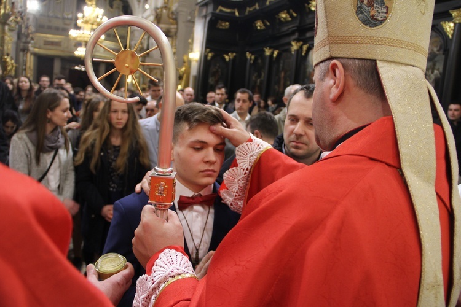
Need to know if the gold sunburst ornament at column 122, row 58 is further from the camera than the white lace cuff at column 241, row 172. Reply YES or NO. NO
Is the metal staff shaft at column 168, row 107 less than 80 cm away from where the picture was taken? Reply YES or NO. NO
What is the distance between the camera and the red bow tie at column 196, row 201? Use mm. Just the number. 1647
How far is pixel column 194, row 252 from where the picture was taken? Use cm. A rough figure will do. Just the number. 163
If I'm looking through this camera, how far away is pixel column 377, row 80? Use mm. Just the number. 1250
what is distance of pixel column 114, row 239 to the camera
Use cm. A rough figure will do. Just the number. 160
